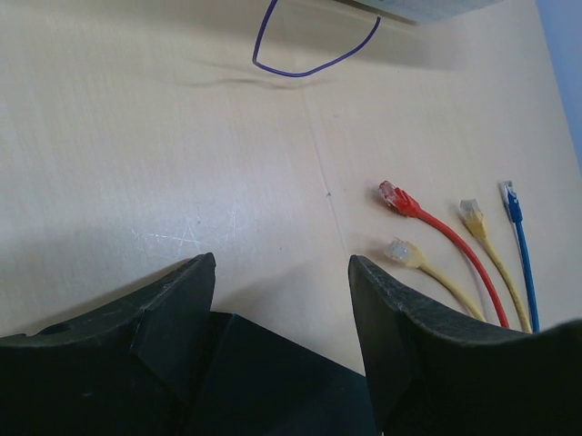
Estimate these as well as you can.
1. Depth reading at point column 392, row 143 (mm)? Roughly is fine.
255 mm
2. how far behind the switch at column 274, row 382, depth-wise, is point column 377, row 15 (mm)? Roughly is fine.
135 mm
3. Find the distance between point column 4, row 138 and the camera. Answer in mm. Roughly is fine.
116 mm
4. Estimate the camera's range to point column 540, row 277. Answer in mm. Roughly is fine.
395 mm
